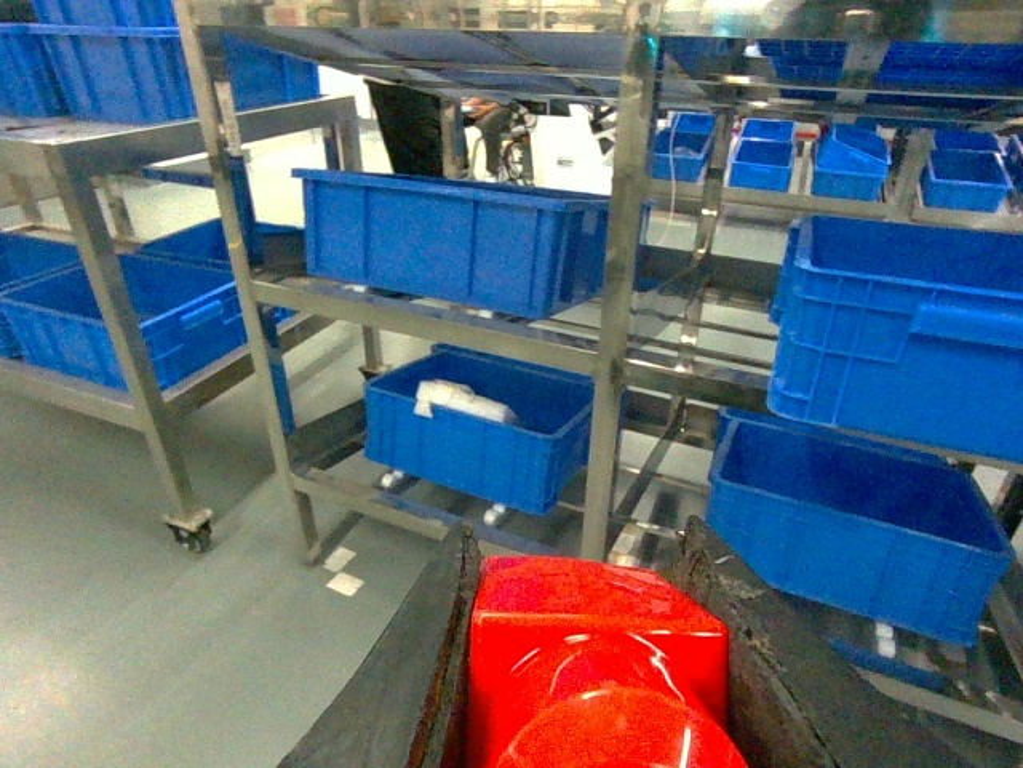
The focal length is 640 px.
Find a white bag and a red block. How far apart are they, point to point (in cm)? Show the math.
White bag: pixel (465, 402), depth ≈ 120.7 cm
Red block: pixel (595, 648), depth ≈ 7.4 cm
Offset across the image ≈ 11.3 cm
Depth offset = 120.7 - 7.4 = 113.3 cm
Distance = sqrt(offset across the image^2 + depth offset^2) = sqrt(11.3^2 + 113.3^2) = 113.9 cm
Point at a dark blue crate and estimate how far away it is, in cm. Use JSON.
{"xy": [456, 239], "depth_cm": 95.9}
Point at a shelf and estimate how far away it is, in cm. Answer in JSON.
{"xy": [622, 272], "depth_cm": 80.2}
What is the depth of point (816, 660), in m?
0.072
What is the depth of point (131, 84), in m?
1.262
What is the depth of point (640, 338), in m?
1.012
